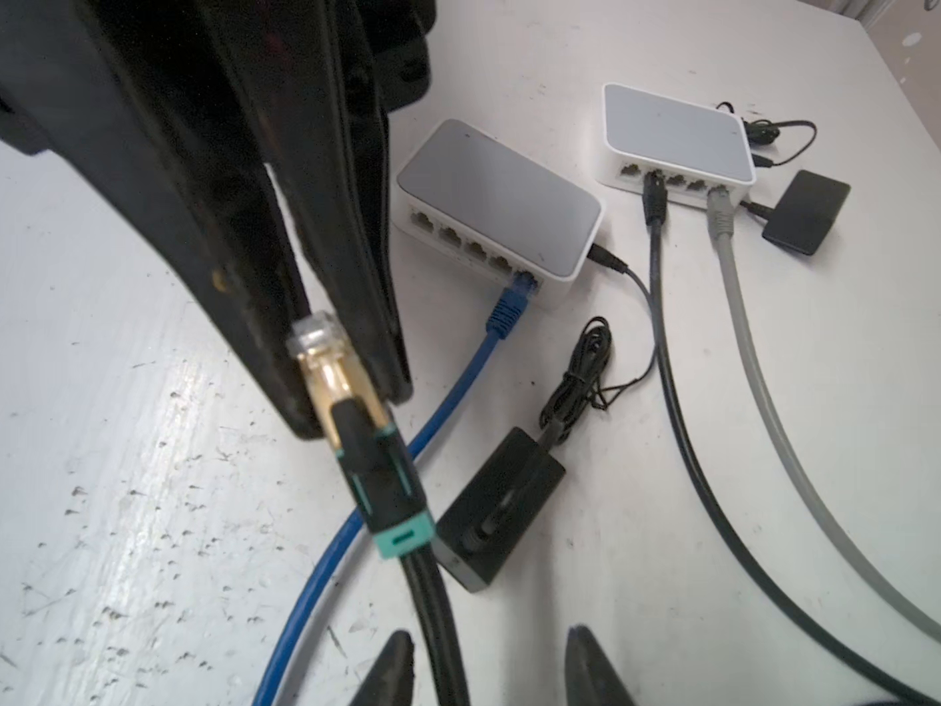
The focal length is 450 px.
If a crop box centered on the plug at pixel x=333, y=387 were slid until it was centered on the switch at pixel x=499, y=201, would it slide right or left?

Right

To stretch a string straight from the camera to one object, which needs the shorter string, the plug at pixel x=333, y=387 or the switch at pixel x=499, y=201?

The plug

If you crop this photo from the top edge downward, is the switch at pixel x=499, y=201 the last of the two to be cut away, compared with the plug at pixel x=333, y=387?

No

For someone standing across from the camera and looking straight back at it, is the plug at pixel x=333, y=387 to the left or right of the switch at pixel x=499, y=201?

Right

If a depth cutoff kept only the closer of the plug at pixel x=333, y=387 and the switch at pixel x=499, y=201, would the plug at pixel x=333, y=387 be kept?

Yes

